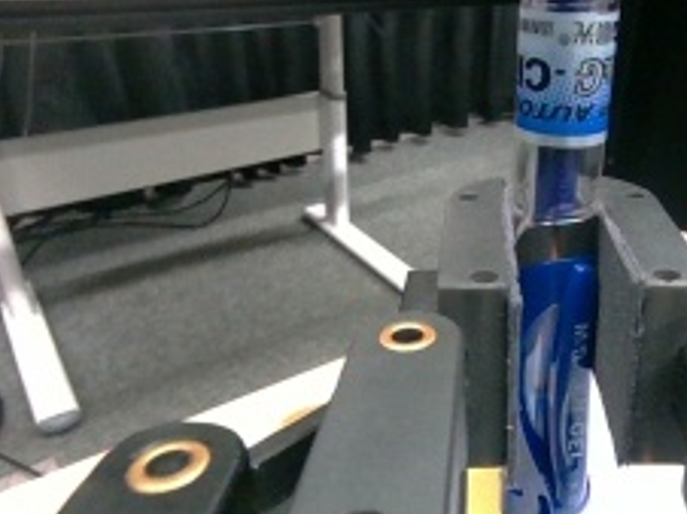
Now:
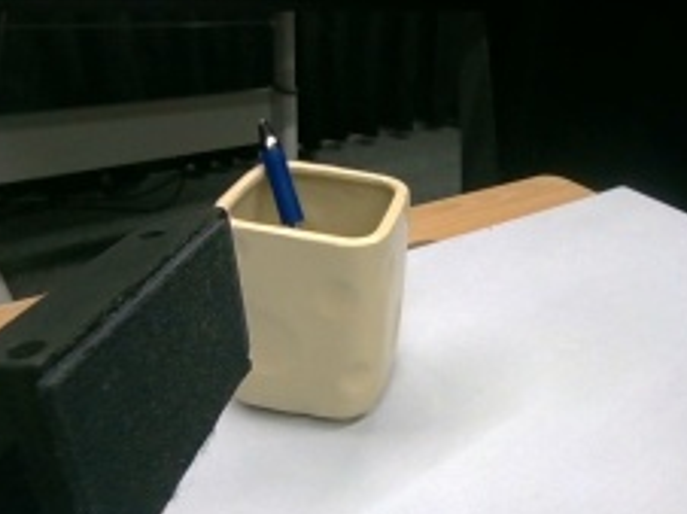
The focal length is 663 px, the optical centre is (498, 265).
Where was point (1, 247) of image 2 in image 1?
[41, 273]
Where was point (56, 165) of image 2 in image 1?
[91, 188]
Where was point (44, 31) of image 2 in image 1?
[78, 41]
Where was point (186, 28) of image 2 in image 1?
[228, 30]
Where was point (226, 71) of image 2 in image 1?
[270, 74]
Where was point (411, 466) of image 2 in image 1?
out of view
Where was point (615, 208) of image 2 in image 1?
out of view
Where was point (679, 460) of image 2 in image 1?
out of view
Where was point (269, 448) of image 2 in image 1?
out of view
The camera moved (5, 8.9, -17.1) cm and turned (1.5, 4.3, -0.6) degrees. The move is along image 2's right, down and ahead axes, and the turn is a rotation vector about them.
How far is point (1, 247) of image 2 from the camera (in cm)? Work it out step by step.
In image 1: (41, 273)
Lens distortion: small
Without the rotation = (41, 273) rotated by (-1.5, -4.3, 0.6) degrees = (-37, 286)
Parallax in y = 286 − 247 = 39 px
Pixels from centre = 286 − 265 = 21 px
Depth = (focal length × move down − pixels from centre × move ahead) / parallax = (663 × 8.9 − 21 × (-17.1)) / 39 = (5900.7 − (-359.1)) / 39 = 6259.8 / 39 = 160.5 cm
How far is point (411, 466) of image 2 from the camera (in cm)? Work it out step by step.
In image 1: out of view, so can't triangulate
Depth ≈ 31.9 cm
